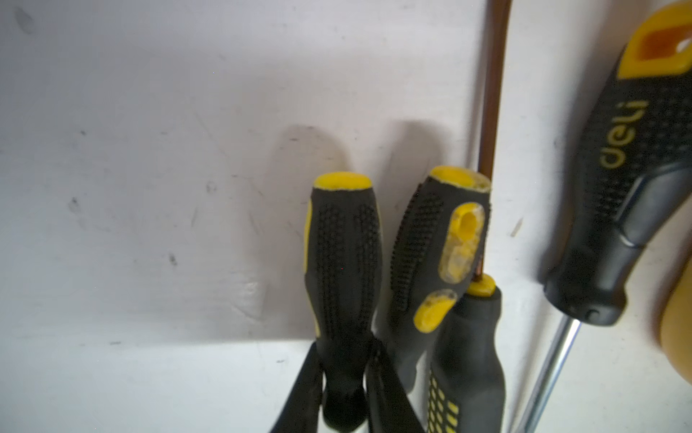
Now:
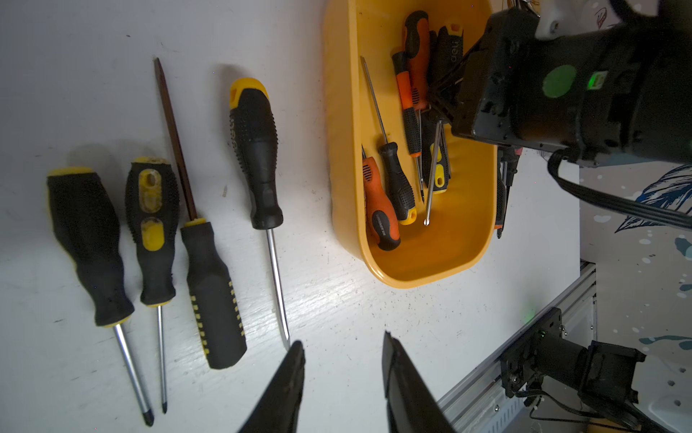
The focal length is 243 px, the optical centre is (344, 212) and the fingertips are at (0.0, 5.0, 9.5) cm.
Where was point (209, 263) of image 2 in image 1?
[491, 365]
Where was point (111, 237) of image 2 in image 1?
[372, 302]
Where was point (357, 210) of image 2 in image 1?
out of view
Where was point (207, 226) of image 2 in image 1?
[496, 300]
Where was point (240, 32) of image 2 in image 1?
out of view
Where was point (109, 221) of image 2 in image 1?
[375, 275]
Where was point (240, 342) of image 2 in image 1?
out of view
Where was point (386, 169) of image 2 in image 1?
out of view
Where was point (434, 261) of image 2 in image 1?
out of view
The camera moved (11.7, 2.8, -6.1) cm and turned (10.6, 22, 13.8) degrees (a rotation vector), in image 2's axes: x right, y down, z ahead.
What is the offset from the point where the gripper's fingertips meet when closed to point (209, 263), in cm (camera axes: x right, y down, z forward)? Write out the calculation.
Match in image 1: (491, 365)
Lens distortion: small
Corrected for the turn = (491, 365) rotated by (-10.6, -22, -13.8) degrees = (427, 373)
Parallax in x = 427 − 209 = 218 px
Pixels from centre = 427 − 344 = 83 px
Depth = (focal length × move right − pixels from centre × move ahead) ÷ parallax = (243 × 11.7 − 83 × (-6.1)) ÷ 218 = (2843.1 − (-506.3)) ÷ 218 = 3349.4 ÷ 218 = 15.4 cm
Right of the camera ≈ -8.5 cm
Down from the camera ≈ 3.0 cm
From the fingertips = (right, down, depth) − fingertips = (-8.5, 3.0, 15.4) − (0.0, 5.0, 9.5) = (-8.5, -2.0, 5.9) cm
Would the fingertips close on that exact spot? no
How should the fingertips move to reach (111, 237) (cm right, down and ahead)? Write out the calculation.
Match in image 1: (372, 302)
Lens distortion: small
Corrected for the turn = (372, 302) rotated by (-10.6, -22, -13.8) degrees = (305, 360)
Parallax in x = 305 − 111 = 194 px
Pixels from centre = 305 − 344 = -39 px
Depth = (focal length × move right − pixels from centre × move ahead) ÷ parallax = (243 × 11.7 − (-39) × (-6.1)) ÷ 194 = (2843.1 − 237.9) ÷ 194 = 2605.2 ÷ 194 = 13.4 cm
Right of the camera = (x − centre x) × depth ÷ focal length = (111 − 344) × 13.4 ÷ 243 = -12.8 cm
Down from the camera = (y − centre y) × depth ÷ focal length = (237 − 212) × 13.4 ÷ 243 = 1.4 cm
From the fingertips = (right, down, depth) − fingertips = (-12.8, 1.4, 13.4) − (0.0, 5.0, 9.5) = (-12.8, -3.6, 3.9) cm
Would the fingertips close on that exact spot? no
